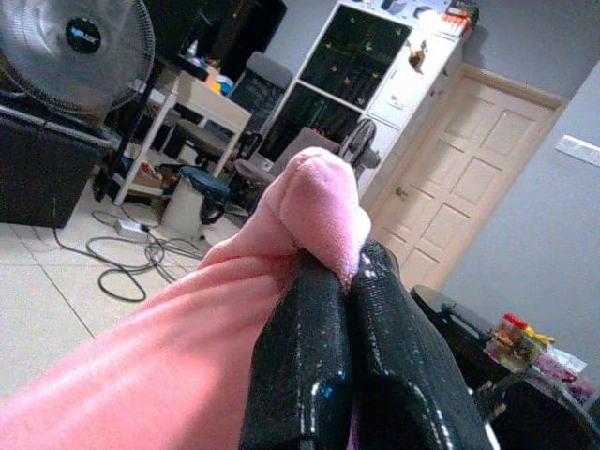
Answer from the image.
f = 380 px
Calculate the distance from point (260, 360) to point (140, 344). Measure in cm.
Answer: around 4.6 centimeters
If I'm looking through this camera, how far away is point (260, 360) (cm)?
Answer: around 6.4 centimeters
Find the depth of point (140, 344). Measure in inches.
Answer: around 3.7 inches
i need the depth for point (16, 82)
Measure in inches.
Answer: around 42.4 inches
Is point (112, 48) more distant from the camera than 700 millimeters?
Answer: yes
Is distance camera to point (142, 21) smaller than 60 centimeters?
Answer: no
